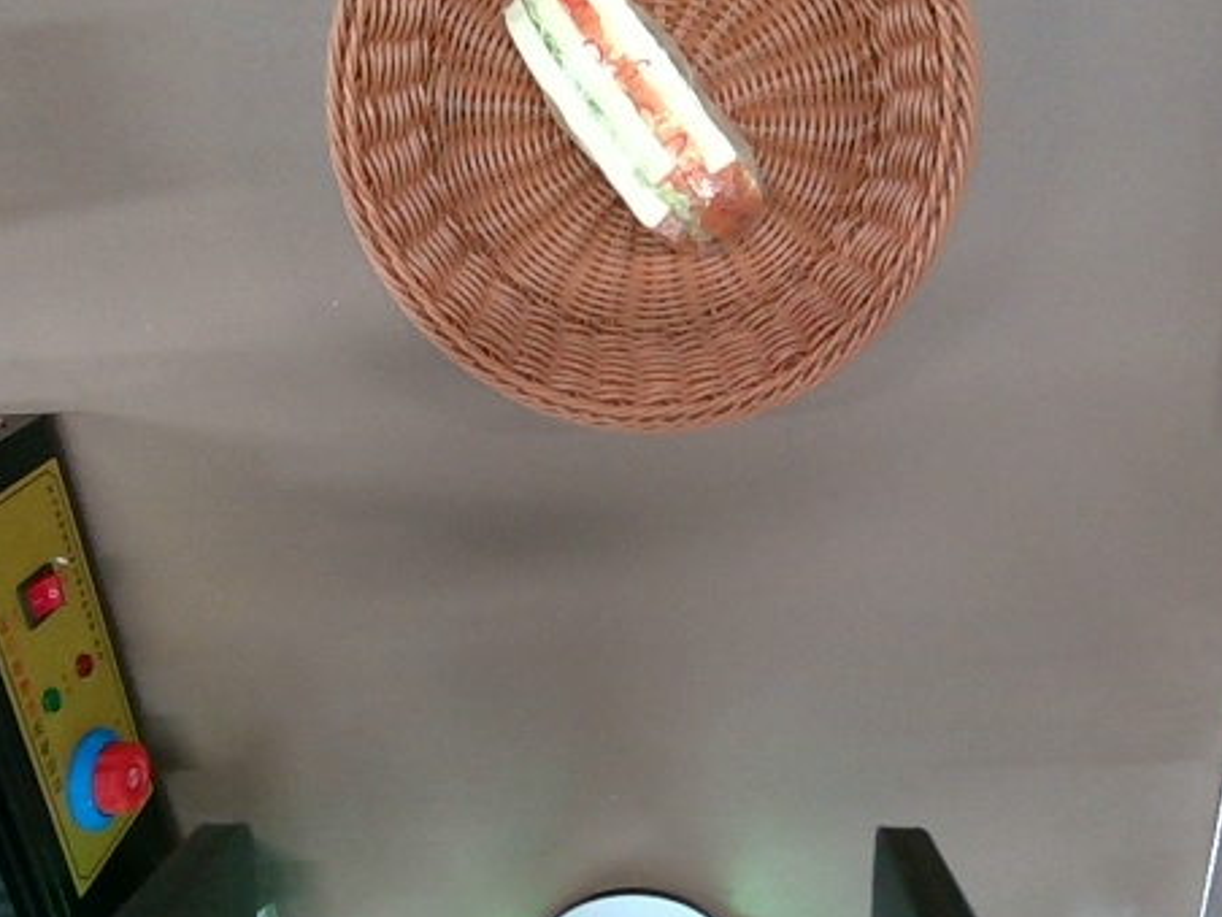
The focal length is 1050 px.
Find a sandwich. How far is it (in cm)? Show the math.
Pixel: (631, 93)
Edge pixels: (577, 144), (676, 65)
Apparent span = √((676 - 577)² + (144 - 65)²) = 127 px
Physical span ≈ 5.1 cm
Distance = focal length · physical span / apparent span = 1050 · 5.1 / 127 = 42.2 cm
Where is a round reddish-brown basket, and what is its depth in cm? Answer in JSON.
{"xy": [455, 250], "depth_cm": 52.8}
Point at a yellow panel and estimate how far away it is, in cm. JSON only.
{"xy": [52, 685], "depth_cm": 56.8}
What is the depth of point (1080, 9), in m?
0.502
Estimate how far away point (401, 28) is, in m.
0.477
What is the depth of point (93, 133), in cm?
52.8
